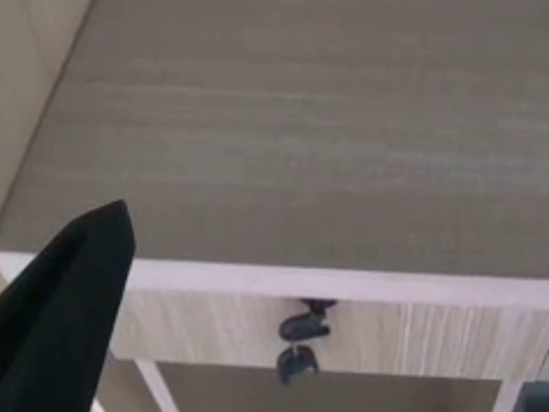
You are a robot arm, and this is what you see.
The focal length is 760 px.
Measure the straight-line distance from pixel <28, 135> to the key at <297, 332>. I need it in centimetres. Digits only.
19.5
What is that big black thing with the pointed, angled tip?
It looks like a finger of the gripper that the camera is mounted on.
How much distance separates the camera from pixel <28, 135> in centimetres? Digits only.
46.4
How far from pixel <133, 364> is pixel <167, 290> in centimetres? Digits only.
18.8
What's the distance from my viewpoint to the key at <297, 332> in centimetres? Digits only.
43.1
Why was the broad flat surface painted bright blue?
It isn't blue; the flat surface is greyish-brown with a wood-grain look.
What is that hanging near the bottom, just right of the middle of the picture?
It looks like a pair of keys with dark heads, hanging from a lock.
